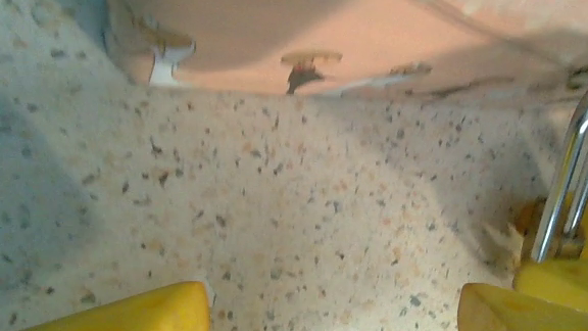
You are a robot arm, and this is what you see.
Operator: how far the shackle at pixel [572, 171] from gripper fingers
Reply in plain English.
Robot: Around 85mm, I'd say.
